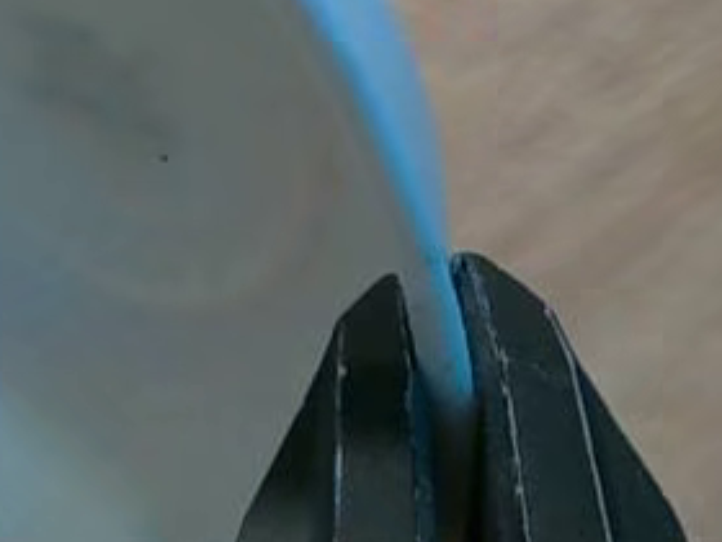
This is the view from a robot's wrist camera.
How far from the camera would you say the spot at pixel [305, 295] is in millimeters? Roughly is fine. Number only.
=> 130
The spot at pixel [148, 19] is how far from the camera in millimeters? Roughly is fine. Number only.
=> 123
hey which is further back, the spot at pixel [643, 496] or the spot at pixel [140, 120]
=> spot at pixel [140, 120]
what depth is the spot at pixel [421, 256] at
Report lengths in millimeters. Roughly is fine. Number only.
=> 81
